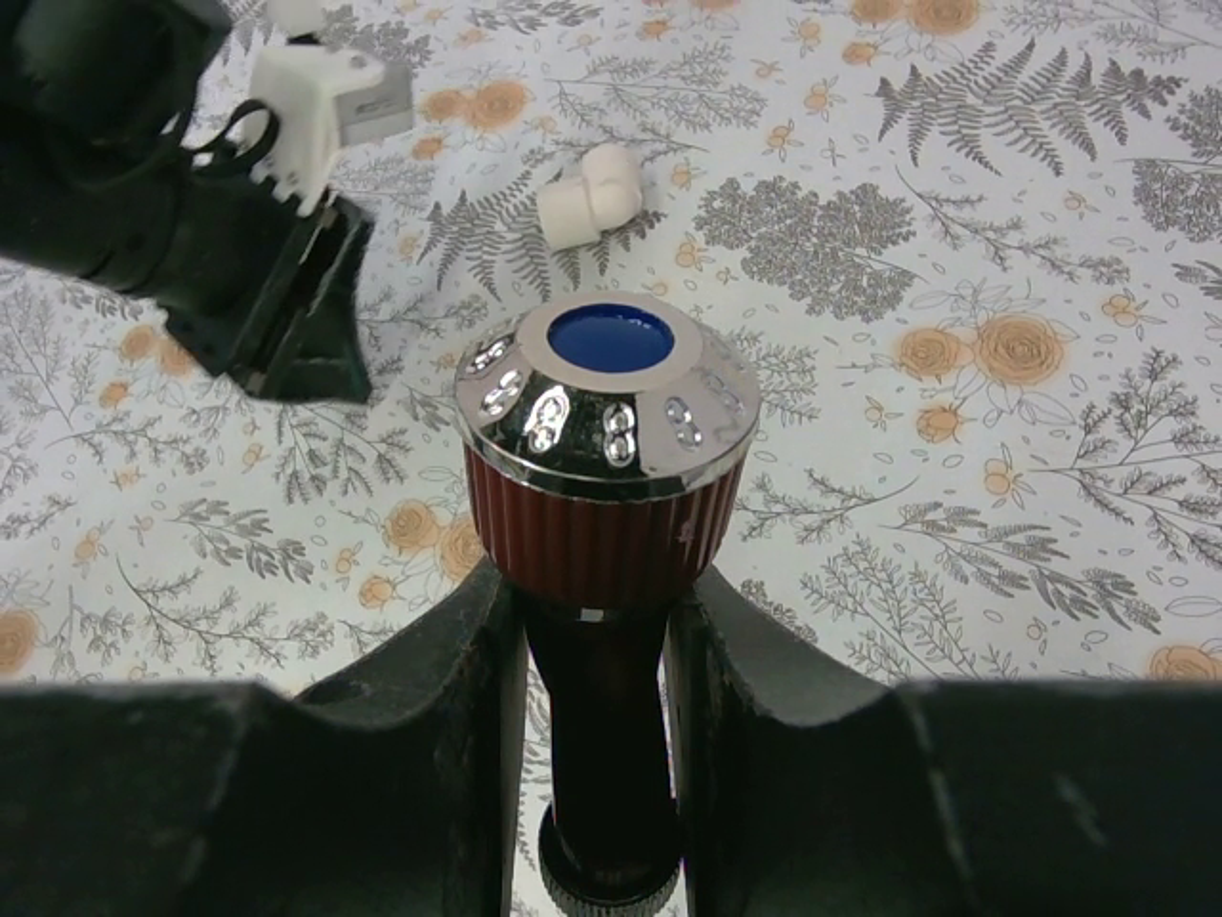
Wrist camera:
**Question:** Sweeping a ruler's edge bottom-to-top across the picture, which object does it meet first, the fitting or the faucet?
**Answer:** The faucet.

**Question:** If the robot must leave behind whichever item appears nearer the top of the photo, which of the fitting or the faucet does it take?
**Answer:** The faucet.

**Question:** Flicking between left and right images of a stereo camera here, which would appear to jump less: the fitting or the faucet?
**Answer:** The fitting.

